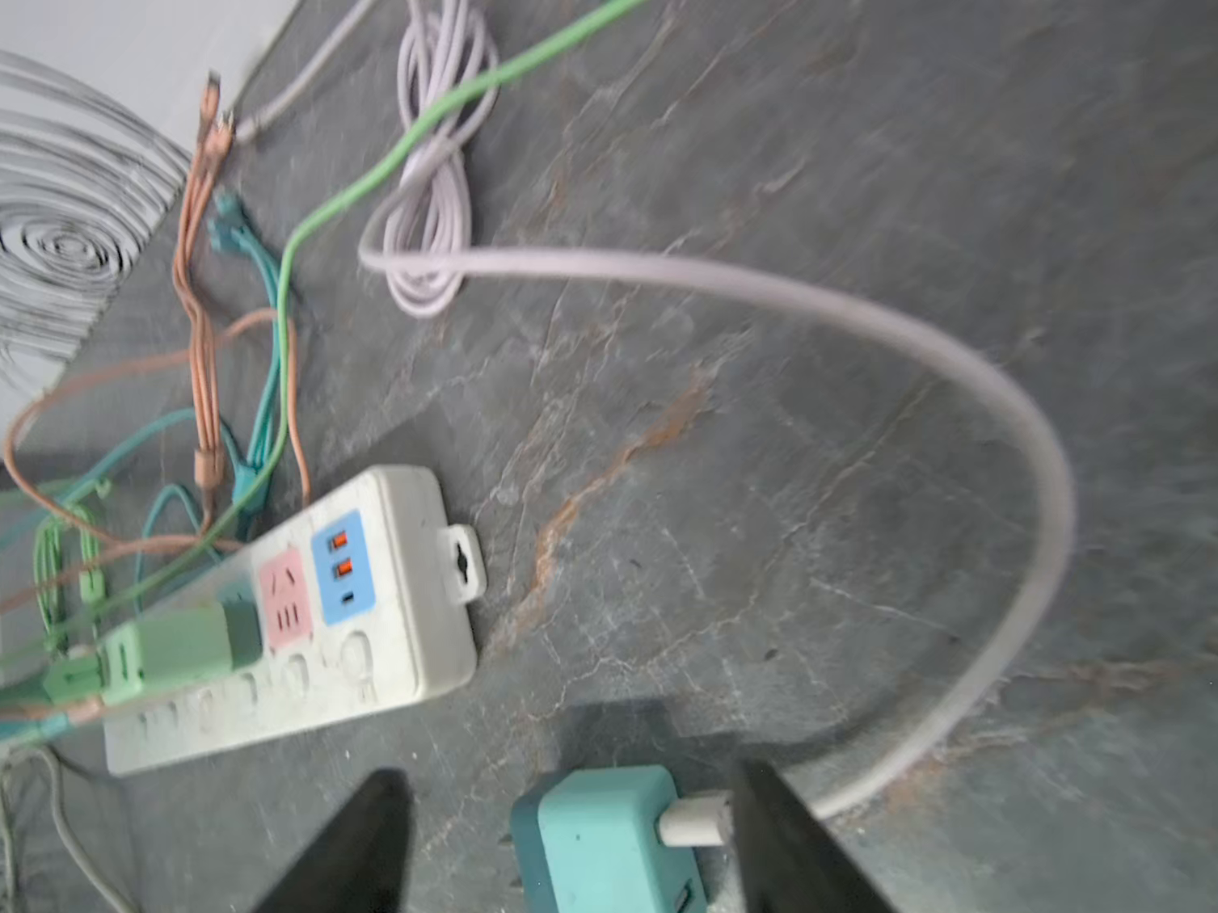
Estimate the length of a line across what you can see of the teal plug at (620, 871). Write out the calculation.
Physical size ≈ 4.9 cm
Edge pixels: (525, 891), (692, 856)
Size in the image = √((692 - 525)² + (891 - 856)²) = 171 px
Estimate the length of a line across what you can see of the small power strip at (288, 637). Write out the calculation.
Physical size ≈ 7.7 cm
Edge pixels: (263, 536), (311, 728)
Size in the image = √((311 - 263)² + (728 - 536)²) = 198 px
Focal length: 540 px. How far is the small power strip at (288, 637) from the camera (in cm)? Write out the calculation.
Depth = focal length · physical size / size in the image = 540 · 7.7 / 198 = 21.0 cm
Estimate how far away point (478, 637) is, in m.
0.203
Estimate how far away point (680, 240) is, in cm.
16.0
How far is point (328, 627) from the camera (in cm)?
20.6
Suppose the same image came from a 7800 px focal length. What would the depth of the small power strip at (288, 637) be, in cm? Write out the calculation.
Depth = focal length · physical size / size in the image = 7800 · 7.7 / 198 = 303.3 cm
